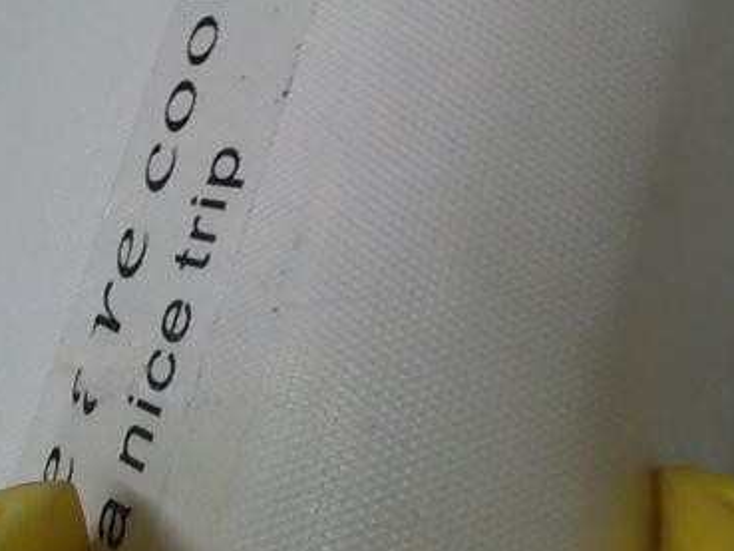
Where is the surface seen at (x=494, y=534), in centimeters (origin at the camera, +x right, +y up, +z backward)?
(1.3, -2.7, -8.2)

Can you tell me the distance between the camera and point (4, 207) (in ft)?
0.451

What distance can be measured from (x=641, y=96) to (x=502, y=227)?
24 mm

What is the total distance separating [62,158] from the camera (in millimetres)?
128

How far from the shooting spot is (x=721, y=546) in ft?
0.249

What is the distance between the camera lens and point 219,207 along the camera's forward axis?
0.313 feet

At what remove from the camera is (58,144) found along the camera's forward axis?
0.130 m

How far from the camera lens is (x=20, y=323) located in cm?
12.6

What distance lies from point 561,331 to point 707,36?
0.141 feet

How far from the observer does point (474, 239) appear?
84mm

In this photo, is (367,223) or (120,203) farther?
(120,203)

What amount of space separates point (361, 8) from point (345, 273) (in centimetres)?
3.2

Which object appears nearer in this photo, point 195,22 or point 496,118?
point 496,118

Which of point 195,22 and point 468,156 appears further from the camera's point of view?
point 195,22

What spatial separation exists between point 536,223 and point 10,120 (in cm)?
10.8

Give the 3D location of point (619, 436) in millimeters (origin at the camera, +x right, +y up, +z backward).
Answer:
(28, -18, -89)

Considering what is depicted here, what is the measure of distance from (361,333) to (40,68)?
0.097m

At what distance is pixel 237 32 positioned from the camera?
10.2 cm

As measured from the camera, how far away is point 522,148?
8.5 cm

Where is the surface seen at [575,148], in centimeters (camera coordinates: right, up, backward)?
(2.3, 1.4, -8.7)

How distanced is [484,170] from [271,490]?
41 mm
